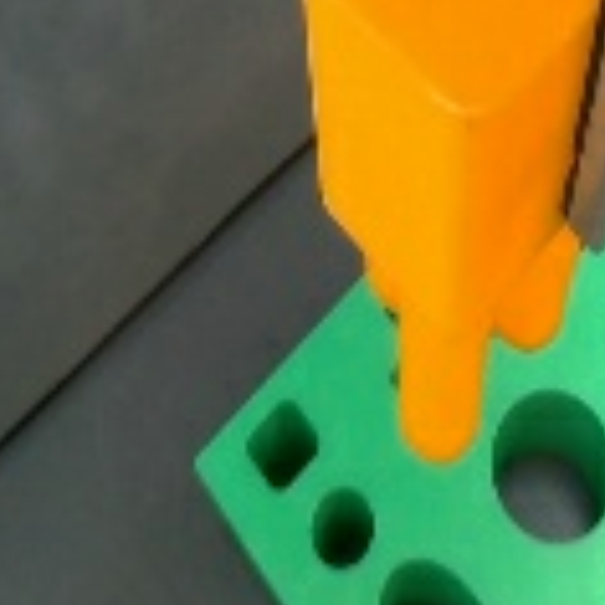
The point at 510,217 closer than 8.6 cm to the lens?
no
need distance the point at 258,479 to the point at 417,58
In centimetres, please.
approximately 26.5 cm
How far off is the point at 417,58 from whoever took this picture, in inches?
approximately 4.0 in
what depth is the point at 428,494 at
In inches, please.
approximately 13.3 in
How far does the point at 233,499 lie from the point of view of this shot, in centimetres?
approximately 35.2 cm
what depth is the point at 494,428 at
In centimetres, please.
approximately 34.5 cm
